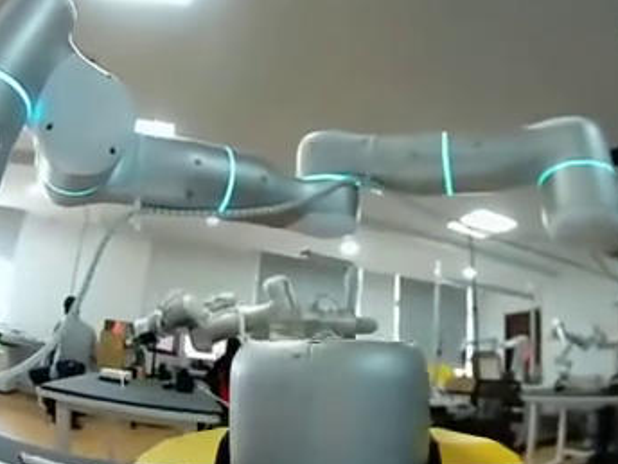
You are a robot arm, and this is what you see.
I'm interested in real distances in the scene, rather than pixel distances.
| measured distance point (20, 142) to point (241, 276) | 10.4 ft |
| closest to lens, point (374, 238) or point (423, 4) | point (423, 4) |
| nearest to cam (point (20, 142)|point (279, 195)) | point (279, 195) |
| point (599, 114) or point (241, 276) nearer camera | point (599, 114) |
